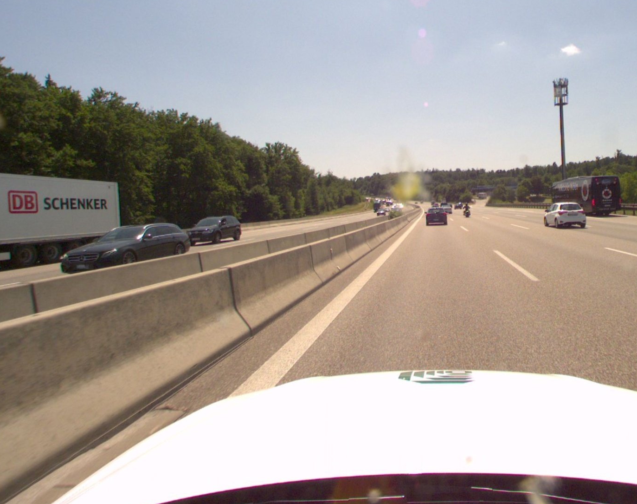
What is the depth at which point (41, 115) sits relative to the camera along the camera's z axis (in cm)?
6265

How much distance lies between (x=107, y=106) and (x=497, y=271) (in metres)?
73.4

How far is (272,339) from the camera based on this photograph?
595 centimetres

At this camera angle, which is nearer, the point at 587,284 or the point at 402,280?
the point at 587,284

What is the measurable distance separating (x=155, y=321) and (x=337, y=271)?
260 inches

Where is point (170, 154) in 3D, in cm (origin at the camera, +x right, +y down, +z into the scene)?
(-2453, -1721, 8632)

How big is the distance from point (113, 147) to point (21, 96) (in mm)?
16151

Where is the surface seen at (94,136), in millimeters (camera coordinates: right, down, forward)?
(-29168, -15979, 69590)

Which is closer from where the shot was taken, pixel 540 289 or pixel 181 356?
pixel 181 356

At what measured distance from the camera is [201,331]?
16.9ft

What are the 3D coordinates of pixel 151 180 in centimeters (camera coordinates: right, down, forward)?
(-2653, -1227, 8381)

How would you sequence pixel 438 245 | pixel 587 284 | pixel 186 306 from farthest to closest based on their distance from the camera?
pixel 438 245
pixel 587 284
pixel 186 306

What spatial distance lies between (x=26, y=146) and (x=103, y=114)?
1109 centimetres

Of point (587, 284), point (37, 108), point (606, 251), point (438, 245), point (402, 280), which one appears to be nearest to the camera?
point (587, 284)

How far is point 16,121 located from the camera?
200 ft

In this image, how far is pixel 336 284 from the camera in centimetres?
995

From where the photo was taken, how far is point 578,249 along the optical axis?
45.8ft

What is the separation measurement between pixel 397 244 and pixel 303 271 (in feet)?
40.5

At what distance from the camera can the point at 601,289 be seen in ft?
24.0

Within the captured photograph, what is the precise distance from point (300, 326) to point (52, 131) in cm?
6764

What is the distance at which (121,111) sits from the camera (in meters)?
76.2

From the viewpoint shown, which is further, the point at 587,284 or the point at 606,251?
the point at 606,251

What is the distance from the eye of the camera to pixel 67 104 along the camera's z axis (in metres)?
69.6
